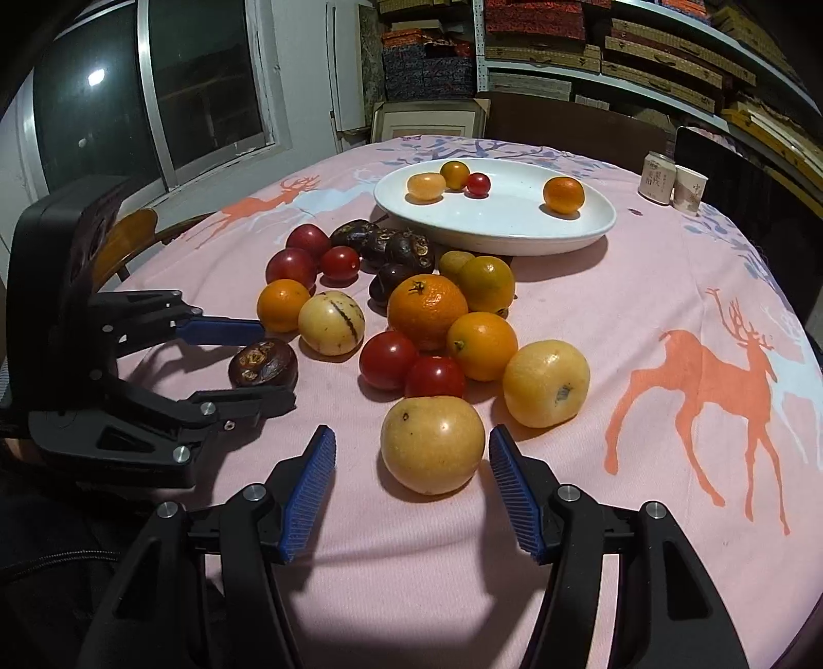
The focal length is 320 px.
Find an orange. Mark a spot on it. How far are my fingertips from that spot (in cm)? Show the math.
Where the fingertips would meet: at (416, 438), depth ≈ 12.9 cm
Orange: at (481, 340), depth ≈ 14.6 cm
Forward = object depth − fingertip depth = 14.6 − 12.9 = 1.7 cm
Right of the fingertips ≈ 3.1 cm
Down from the fingertips ≈ -4.1 cm
Total distance = √(forward² + right² + down²) = √(1.7² + 3.1² + (-4.1)²) = 5.4 cm
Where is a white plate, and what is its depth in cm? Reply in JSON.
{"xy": [513, 222], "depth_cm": 29.2}
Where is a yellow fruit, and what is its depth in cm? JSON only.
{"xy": [547, 377], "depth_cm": 12.9}
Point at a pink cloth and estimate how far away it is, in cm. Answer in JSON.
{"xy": [404, 581], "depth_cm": 9.7}
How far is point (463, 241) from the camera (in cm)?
22.9
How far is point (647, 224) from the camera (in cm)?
32.0
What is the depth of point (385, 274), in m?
0.199
